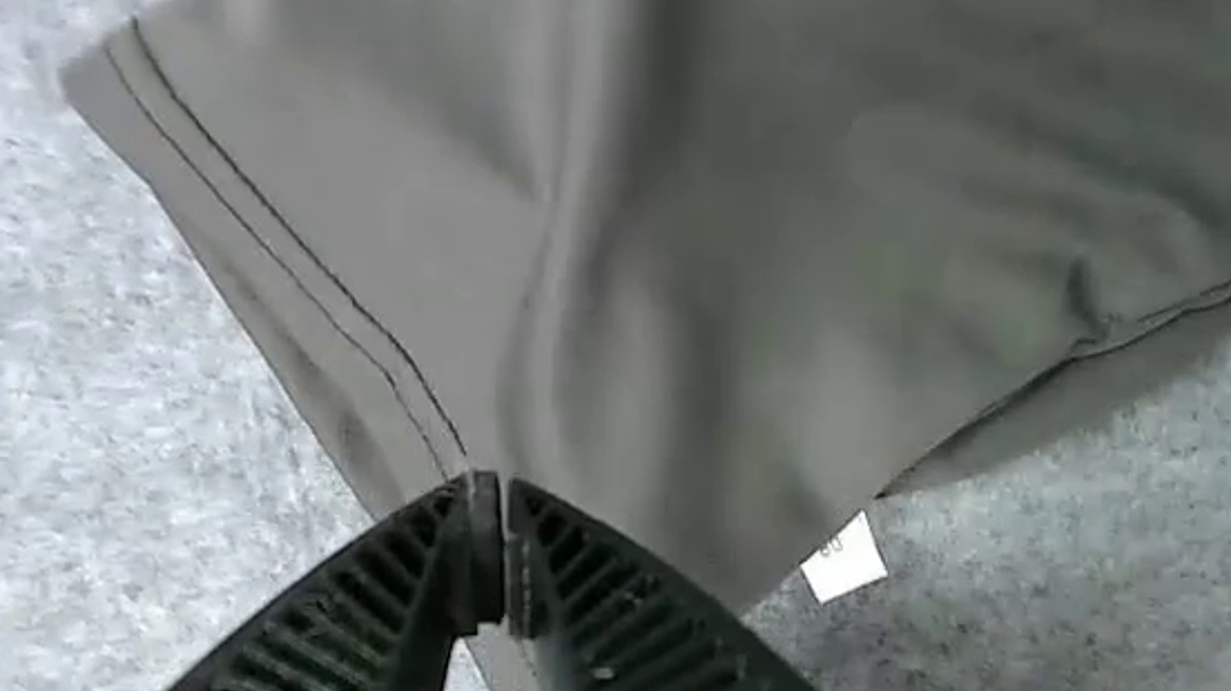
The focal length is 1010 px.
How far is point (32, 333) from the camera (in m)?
0.219
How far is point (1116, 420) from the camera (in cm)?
20.6
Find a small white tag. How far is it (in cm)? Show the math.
Position in the image: (839, 558)
Edge pixels: (806, 575), (875, 544)
Size in the image = sqrt((875 - 806)^2 + (575 - 544)^2) = 76 px
True size: about 1.6 cm
Depth = focal length * true size / size in the image = 1010 * 1.6 / 76 = 21.3 cm
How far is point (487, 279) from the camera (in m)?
0.209
